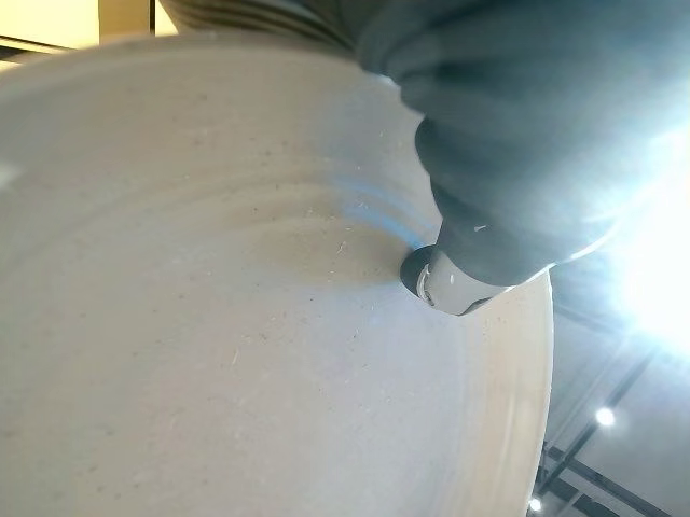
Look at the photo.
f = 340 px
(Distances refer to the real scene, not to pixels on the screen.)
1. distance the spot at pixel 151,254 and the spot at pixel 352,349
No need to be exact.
Approx. 71 mm
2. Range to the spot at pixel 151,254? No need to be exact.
Approx. 86 mm
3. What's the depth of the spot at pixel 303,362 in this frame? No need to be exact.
Approx. 116 mm
